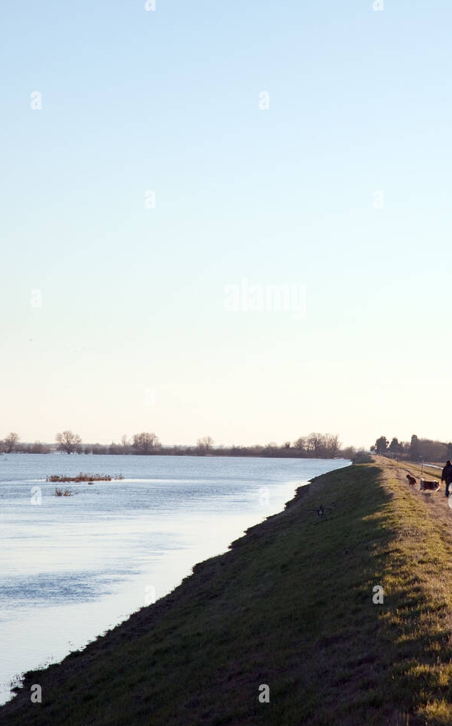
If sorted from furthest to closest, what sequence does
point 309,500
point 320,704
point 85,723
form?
point 309,500 → point 85,723 → point 320,704

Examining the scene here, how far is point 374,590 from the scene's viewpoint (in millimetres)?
20774

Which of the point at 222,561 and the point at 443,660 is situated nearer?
the point at 443,660

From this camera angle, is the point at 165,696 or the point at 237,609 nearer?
the point at 165,696

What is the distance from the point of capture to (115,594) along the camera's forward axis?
34.9 m

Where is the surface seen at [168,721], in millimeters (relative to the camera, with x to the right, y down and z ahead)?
(-1206, 7613, 16404)

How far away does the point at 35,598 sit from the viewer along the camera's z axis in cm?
3394

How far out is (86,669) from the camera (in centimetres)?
2328

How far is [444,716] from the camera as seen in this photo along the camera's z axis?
11.4 meters

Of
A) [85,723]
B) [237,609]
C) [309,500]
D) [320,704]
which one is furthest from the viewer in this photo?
[309,500]

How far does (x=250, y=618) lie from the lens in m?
24.1

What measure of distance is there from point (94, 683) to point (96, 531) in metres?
37.6

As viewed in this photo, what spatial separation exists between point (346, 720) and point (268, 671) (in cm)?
532

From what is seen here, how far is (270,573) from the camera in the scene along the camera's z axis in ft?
107

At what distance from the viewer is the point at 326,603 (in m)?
22.5

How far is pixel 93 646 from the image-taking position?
26.3 meters

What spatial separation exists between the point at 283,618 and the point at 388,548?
613 centimetres

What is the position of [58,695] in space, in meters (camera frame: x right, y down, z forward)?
(-4.54, 9.07, 21.19)

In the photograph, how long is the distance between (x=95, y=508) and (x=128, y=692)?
198 ft

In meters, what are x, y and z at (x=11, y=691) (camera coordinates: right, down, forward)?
(-6.13, 9.42, 22.38)

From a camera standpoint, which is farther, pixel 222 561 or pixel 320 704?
pixel 222 561

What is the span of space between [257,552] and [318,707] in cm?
2851

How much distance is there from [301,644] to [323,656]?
2013 mm
